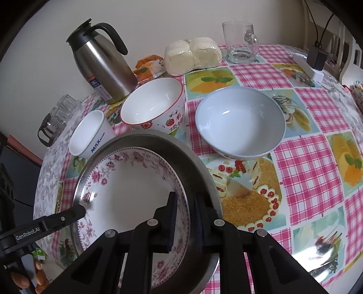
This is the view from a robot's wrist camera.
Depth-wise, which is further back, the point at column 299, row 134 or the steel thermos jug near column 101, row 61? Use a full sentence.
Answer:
Checking the point at column 299, row 134 against the steel thermos jug near column 101, row 61, the farther from the camera turns out to be the steel thermos jug near column 101, row 61.
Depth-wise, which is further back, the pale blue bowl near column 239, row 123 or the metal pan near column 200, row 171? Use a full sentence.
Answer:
Checking the pale blue bowl near column 239, row 123 against the metal pan near column 200, row 171, the farther from the camera turns out to be the pale blue bowl.
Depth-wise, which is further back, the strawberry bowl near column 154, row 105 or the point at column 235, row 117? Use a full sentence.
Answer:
Checking the strawberry bowl near column 154, row 105 against the point at column 235, row 117, the farther from the camera turns out to be the strawberry bowl near column 154, row 105.
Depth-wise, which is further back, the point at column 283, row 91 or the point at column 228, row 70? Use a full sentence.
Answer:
Checking the point at column 283, row 91 against the point at column 228, row 70, the farther from the camera turns out to be the point at column 228, row 70.
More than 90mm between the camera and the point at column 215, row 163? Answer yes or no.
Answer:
Yes.
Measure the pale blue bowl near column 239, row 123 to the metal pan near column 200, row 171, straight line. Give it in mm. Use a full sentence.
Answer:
The distance separating the pale blue bowl near column 239, row 123 and the metal pan near column 200, row 171 is roughly 112mm.
